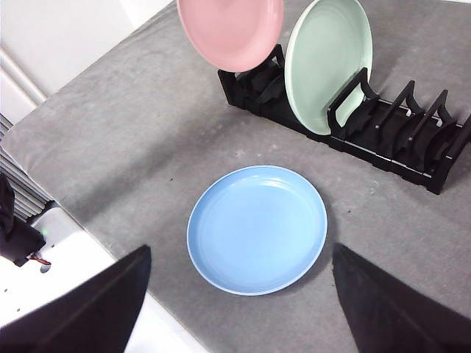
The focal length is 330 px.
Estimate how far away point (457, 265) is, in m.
0.392
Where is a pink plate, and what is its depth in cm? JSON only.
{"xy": [234, 33], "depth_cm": 51.7}
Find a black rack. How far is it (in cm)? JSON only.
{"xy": [425, 147], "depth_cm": 46.7}
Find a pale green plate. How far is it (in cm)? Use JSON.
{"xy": [331, 43], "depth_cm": 49.1}
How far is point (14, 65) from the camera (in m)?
1.326
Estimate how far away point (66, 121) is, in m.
0.760
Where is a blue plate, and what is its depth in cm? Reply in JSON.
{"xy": [257, 224], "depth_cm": 47.9}
